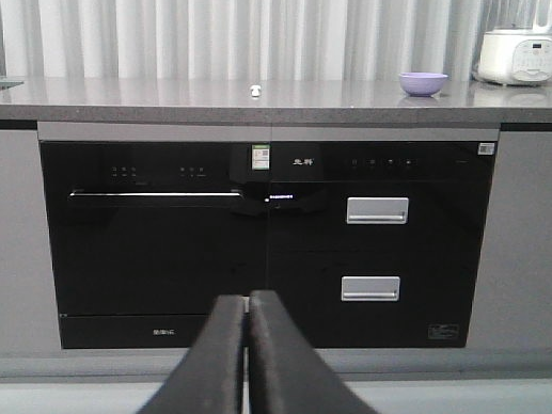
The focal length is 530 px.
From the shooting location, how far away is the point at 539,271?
5.082ft

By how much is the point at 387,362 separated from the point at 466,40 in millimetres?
1171

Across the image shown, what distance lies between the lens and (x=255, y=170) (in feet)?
4.520

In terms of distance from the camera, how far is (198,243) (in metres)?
1.427

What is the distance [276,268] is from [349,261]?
0.206 meters

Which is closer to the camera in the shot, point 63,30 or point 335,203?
point 335,203

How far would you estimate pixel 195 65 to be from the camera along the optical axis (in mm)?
1893

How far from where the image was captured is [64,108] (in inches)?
50.17

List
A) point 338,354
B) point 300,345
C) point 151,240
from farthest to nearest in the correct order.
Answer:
1. point 338,354
2. point 151,240
3. point 300,345

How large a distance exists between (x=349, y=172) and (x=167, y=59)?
0.884 m

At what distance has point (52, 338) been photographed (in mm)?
1487

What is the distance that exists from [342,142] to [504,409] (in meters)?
0.877

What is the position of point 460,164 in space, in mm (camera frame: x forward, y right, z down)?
(1420, 480, -110)

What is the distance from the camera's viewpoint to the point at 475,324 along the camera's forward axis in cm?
159.7

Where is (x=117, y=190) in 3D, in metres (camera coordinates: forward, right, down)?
(1.360, -0.413, -0.043)

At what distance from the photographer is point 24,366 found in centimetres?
151.5

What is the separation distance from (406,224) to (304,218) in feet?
0.910

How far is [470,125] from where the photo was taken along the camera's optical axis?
138.2 cm

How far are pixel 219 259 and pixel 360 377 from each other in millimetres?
573

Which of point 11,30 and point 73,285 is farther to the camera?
point 11,30

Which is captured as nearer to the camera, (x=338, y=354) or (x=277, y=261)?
(x=277, y=261)

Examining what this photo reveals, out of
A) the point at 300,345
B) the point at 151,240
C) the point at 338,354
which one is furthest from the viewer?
the point at 338,354

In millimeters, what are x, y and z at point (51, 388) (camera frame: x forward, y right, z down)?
(1512, -648, 526)
